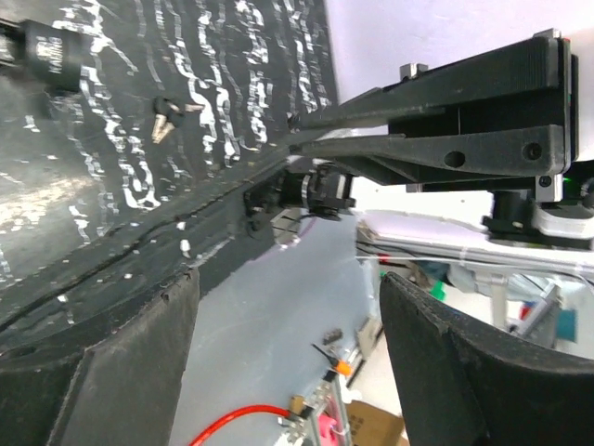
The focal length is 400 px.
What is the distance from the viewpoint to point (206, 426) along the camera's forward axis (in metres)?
0.612

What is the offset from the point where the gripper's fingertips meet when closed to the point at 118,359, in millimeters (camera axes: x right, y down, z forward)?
(-32, 8, -69)

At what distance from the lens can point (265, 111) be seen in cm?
66.1

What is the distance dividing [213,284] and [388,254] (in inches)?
19.65

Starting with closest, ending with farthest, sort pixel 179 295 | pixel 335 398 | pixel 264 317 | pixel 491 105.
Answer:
1. pixel 179 295
2. pixel 491 105
3. pixel 264 317
4. pixel 335 398

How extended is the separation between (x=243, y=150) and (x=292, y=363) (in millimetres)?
437

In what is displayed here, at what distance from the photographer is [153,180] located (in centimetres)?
49.6

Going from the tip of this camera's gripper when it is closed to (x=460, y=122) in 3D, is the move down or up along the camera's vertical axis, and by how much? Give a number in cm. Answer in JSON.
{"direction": "up", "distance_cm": 7.1}

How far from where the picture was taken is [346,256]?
947mm

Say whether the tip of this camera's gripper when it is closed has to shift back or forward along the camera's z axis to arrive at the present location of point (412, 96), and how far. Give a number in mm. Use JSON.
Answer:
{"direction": "forward", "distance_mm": 45}

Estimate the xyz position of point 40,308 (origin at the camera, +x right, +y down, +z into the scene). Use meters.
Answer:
(-0.262, 0.087, 0.402)

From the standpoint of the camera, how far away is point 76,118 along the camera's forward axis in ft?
1.351

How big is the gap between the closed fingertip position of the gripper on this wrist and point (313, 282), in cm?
69.3

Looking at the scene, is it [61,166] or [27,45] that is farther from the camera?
[61,166]

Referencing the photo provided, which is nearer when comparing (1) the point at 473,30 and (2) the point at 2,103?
(2) the point at 2,103

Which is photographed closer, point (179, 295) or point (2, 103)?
point (179, 295)

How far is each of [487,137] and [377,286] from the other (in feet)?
3.149

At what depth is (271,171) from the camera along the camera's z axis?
2.254 feet

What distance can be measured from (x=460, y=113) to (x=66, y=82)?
356mm

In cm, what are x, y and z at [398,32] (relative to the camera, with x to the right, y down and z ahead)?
(19.0, -35.3, 74.9)

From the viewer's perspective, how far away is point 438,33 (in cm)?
71.5

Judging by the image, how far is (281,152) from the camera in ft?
2.314

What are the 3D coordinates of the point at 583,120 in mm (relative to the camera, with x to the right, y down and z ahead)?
(129, -46, 181)

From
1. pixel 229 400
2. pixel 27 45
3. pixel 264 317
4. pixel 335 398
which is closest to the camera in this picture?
pixel 27 45

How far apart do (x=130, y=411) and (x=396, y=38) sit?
0.806 m

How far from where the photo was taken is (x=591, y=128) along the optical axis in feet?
0.588

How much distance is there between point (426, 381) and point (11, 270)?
1.354 feet
